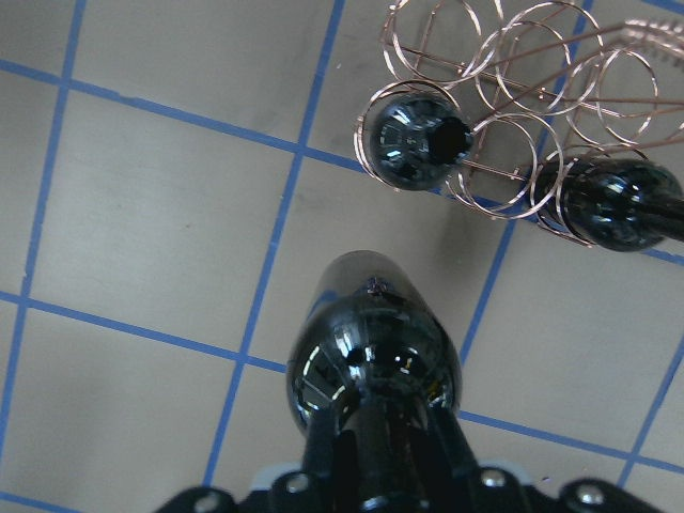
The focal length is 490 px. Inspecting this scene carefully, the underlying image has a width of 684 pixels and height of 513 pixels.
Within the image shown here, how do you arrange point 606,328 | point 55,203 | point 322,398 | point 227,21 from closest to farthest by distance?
point 322,398 < point 227,21 < point 55,203 < point 606,328

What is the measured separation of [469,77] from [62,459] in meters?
0.617

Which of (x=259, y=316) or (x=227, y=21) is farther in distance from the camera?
(x=259, y=316)

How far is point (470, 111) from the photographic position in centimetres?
50.6

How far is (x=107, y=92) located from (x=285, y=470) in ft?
1.621

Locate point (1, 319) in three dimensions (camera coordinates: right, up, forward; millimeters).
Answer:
(-382, -72, 541)

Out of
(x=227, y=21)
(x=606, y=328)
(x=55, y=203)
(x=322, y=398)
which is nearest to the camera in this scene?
(x=322, y=398)

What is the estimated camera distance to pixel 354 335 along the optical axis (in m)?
0.192

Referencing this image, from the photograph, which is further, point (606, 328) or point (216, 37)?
point (606, 328)

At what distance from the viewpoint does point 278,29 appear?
19.23 inches

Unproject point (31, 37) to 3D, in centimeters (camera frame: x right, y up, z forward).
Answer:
(-31.4, 21.4, 48.6)

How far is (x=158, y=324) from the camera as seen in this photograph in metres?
0.545

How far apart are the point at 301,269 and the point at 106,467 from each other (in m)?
0.334

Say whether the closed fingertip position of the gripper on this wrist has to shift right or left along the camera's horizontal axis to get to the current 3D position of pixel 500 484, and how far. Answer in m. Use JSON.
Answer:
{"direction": "right", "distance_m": 0.023}

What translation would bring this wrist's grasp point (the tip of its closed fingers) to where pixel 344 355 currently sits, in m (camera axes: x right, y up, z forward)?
(-0.012, 0.021, 0.028)

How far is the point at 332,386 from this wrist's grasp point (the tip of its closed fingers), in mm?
30

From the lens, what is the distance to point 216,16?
485 millimetres

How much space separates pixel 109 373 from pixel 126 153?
9.70 inches

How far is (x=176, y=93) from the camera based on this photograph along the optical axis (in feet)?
1.636

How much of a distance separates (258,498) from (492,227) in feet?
1.525

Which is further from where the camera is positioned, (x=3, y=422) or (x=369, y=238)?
(x=3, y=422)

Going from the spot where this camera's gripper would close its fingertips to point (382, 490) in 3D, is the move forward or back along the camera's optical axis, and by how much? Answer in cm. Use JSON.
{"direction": "back", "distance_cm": 4.4}

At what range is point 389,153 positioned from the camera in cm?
34.4

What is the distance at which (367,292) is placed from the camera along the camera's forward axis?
0.718 ft

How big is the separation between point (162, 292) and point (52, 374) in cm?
16.2

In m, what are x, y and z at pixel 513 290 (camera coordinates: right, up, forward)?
(0.182, -0.040, 0.544)

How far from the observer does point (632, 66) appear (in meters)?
0.500
